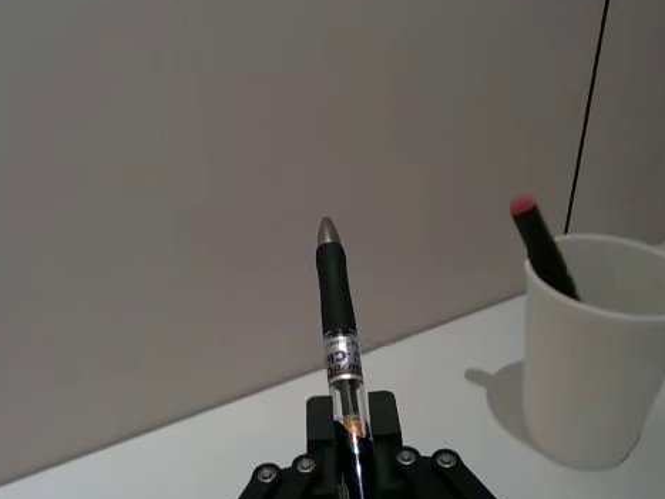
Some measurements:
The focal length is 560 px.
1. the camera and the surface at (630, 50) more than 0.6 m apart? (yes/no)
no
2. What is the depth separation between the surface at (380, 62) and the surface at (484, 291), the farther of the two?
about 0.128 m
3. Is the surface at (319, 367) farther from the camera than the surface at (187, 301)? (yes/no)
yes
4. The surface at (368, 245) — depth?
about 0.391 m
